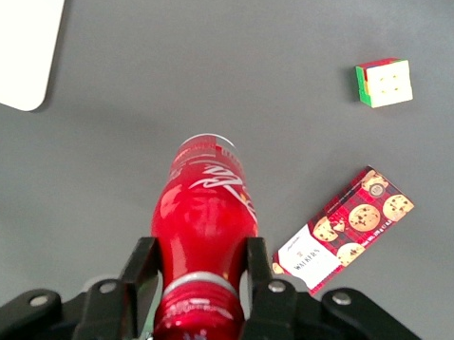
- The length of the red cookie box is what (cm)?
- Estimated 21.7 cm.
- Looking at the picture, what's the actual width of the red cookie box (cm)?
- Approximately 9.1 cm.
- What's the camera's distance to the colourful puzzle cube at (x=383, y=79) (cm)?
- Close to 50.5 cm.
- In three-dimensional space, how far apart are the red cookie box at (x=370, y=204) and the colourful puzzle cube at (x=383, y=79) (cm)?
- Looks like 19.9 cm.
